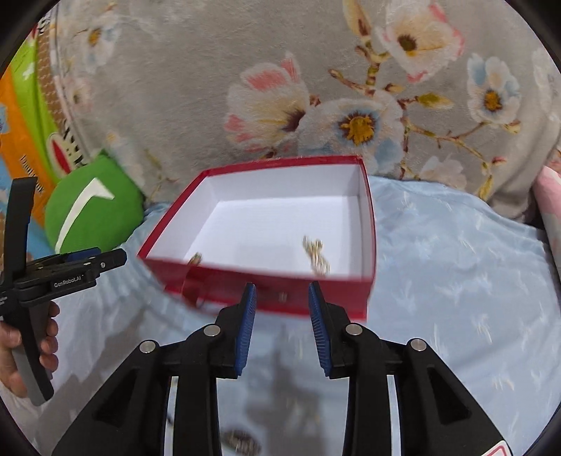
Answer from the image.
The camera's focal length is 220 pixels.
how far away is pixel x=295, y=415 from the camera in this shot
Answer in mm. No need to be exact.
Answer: 168 mm
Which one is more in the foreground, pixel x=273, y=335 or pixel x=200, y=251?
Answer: Pixel x=273, y=335
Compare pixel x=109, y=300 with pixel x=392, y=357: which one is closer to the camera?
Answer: Pixel x=392, y=357
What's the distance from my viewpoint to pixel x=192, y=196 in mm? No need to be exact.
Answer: 413 mm
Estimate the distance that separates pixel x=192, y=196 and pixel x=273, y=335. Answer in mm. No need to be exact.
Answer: 312 mm
